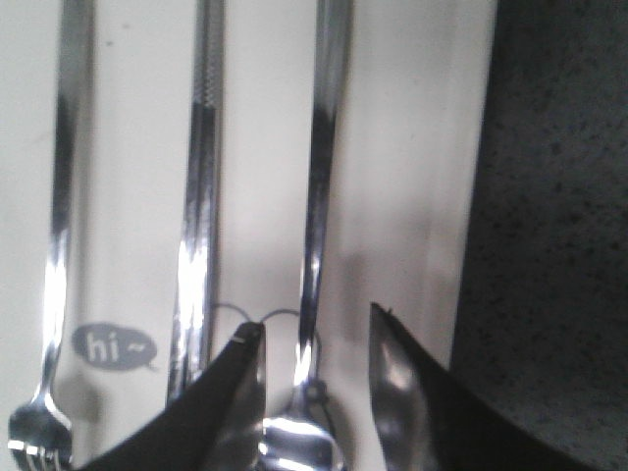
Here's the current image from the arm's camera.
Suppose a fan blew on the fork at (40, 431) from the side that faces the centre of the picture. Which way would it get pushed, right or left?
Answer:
Left
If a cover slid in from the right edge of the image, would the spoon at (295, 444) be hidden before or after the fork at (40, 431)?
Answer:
Before
